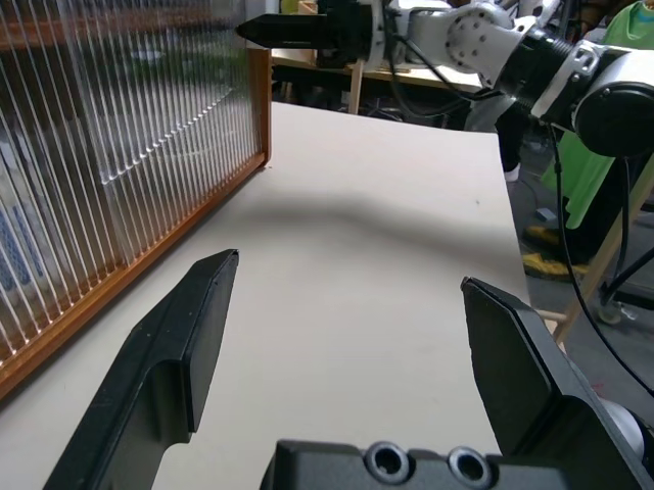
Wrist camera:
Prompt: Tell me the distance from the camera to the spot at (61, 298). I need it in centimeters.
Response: roughly 22.1 centimeters

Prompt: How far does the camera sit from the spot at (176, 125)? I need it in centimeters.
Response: roughly 28.5 centimeters

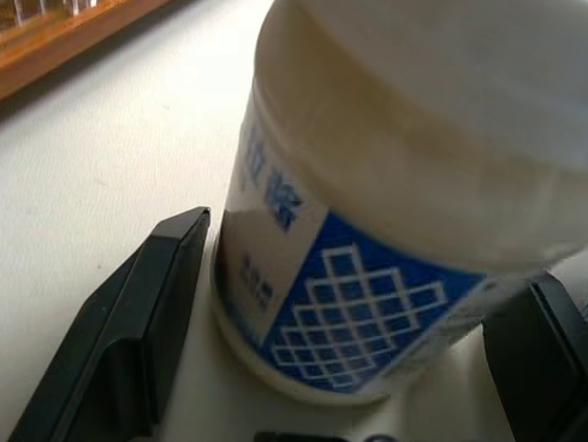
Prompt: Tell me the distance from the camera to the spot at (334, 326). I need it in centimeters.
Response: roughly 7.0 centimeters

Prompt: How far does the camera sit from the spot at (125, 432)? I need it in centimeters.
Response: roughly 7.6 centimeters

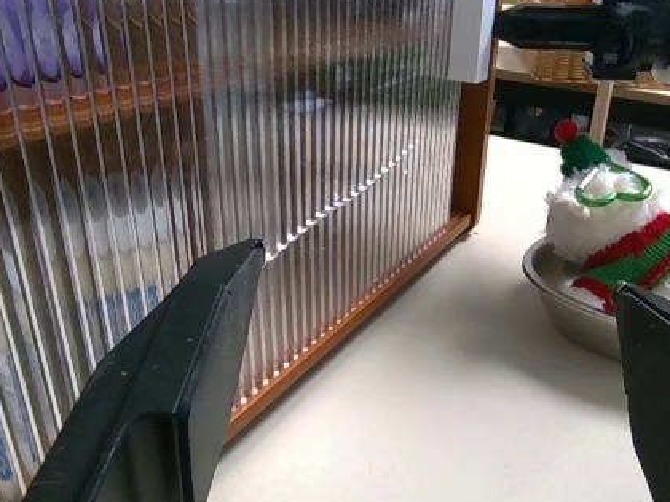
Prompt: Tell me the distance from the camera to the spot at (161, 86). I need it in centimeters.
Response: roughly 20.6 centimeters

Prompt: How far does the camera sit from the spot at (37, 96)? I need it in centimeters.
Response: roughly 17.6 centimeters

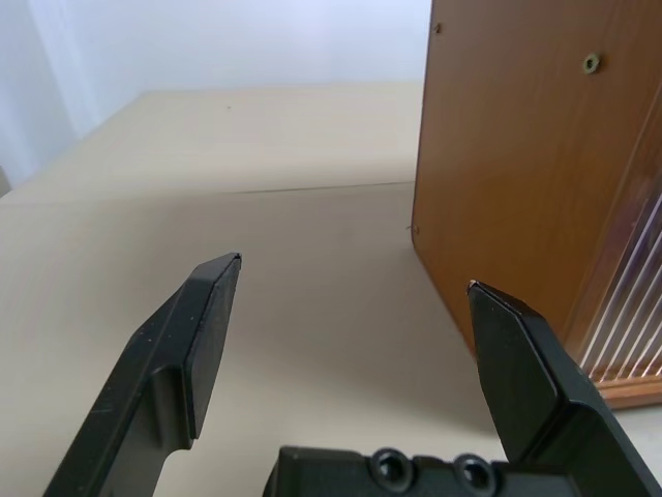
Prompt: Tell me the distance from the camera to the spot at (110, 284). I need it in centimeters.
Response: roughly 23.6 centimeters

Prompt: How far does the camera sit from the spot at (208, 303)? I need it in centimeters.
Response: roughly 7.9 centimeters

